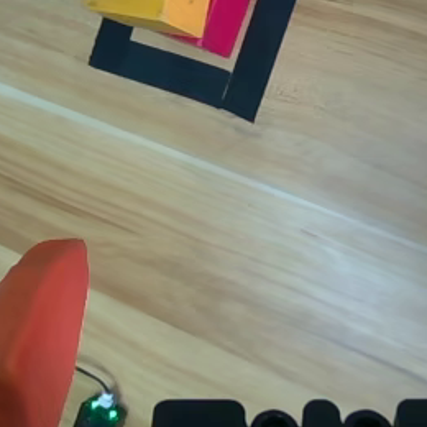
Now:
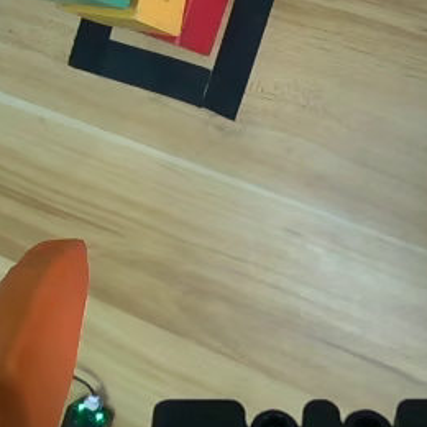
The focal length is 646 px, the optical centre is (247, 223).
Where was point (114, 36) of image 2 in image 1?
[134, 37]
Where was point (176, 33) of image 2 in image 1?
[199, 35]
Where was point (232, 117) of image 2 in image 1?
[251, 119]
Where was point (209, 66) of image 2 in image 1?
[229, 68]
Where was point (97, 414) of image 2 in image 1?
[111, 412]
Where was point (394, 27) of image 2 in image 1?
[414, 32]
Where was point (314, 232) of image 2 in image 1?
[330, 234]
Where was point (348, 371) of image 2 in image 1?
[362, 373]
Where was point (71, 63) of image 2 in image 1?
[91, 63]
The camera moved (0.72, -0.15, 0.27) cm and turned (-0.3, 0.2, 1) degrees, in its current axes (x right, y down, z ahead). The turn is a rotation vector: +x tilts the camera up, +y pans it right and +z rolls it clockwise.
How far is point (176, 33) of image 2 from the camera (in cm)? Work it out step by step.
Match in image 1: (199, 35)
Lens distortion: small
Without the rotation = (199, 35) rotated by (0.3, -0.2, -1) degrees = (193, 32)
Shift in x = 193 − 176 = 17 px
Pixels from centre = 193 − 247 = -54 px
Depth = (focal length × move right − pixels from centre × move ahead) / shift = (646 × 0.72 − (-54) × 0.27) / 17 = (465.12 − (-14.58)) / 17 = 479.7 / 17 = 28.2 cm
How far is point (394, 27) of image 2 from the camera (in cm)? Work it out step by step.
Match in image 1: (414, 32)
Lens distortion: small
Without the rotation = (414, 32) rotated by (0.3, -0.2, -1) degrees = (408, 26)
Shift in x = 408 − 394 = 14 px
Pixels from centre = 408 − 247 = 161 px
Depth = (focal length × move right − pixels from centre × move ahead) / shift = (646 × 0.72 − 161 × 0.27) / 14 = (465.12 − 43.47) / 14 = 421.65 / 14 = 30.1 cm
